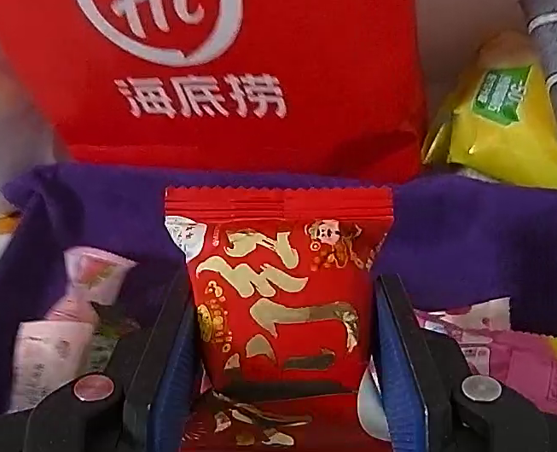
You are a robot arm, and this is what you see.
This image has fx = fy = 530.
Q: Work out which of the spot at (159, 411) and the spot at (436, 215) is closer to the camera.
A: spot at (159, 411)
Q: Need depth of the spot at (209, 174) from the camera. I need it in m. Leave out the unit.
A: 0.304
Q: At what distance from the camera does the spot at (51, 376) appear? I need it in m. Leave out the unit.
A: 0.250
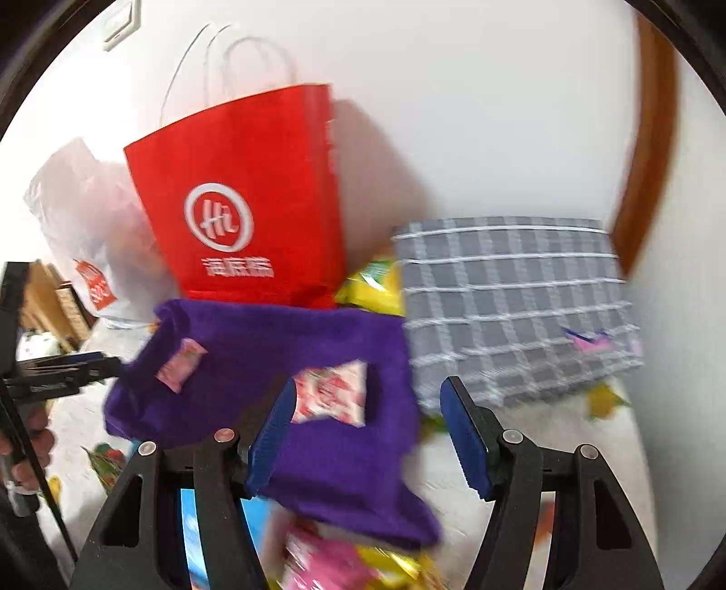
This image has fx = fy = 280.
Q: Work out which of the spot at (337, 542) and the spot at (238, 92) is closer to the camera.
A: spot at (337, 542)
Q: Need depth of the spot at (469, 317) from the camera. I need it in m. Leave out the unit.
A: 0.281
Q: At what distance from the camera does the spot at (454, 111) appear? I need it in m. Leave out the unit.
A: 0.261
